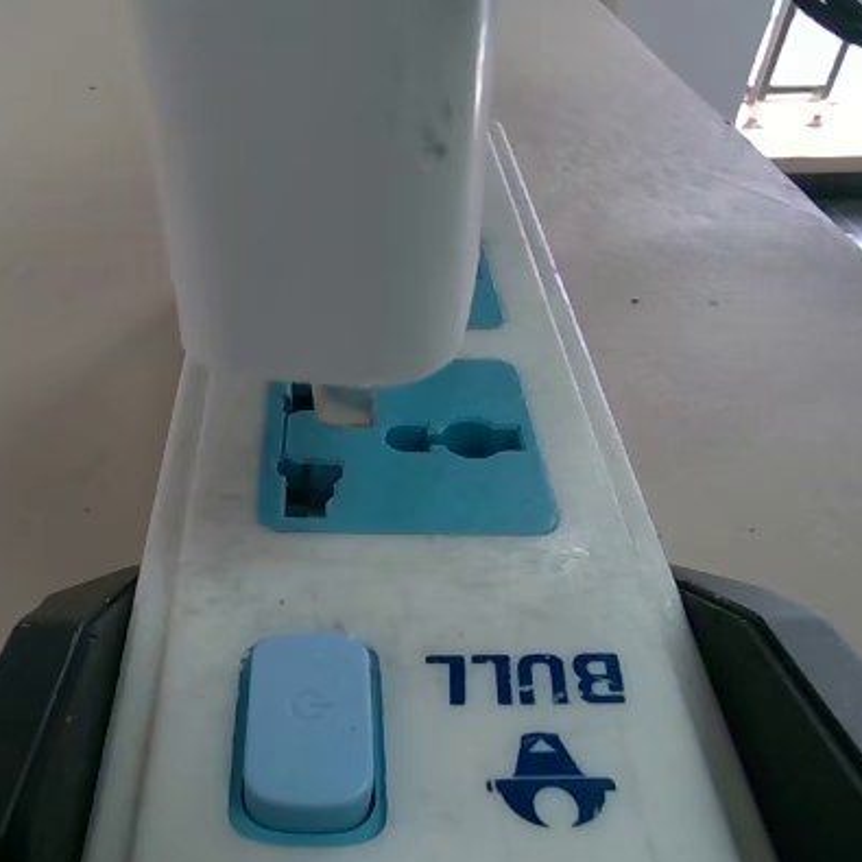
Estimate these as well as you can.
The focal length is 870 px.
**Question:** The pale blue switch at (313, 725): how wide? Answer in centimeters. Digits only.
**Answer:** 1.1

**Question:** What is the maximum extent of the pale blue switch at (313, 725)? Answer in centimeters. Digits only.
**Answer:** 1.8

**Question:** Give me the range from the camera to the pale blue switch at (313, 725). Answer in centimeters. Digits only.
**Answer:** 7.3

